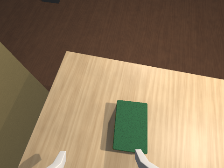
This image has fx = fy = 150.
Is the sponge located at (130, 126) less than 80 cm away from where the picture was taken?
Yes
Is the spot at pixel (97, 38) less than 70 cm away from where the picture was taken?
No
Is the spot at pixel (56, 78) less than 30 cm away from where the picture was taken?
No
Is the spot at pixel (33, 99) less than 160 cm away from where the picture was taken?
Yes
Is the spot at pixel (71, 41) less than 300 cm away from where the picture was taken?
Yes
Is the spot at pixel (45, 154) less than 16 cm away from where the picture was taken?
No
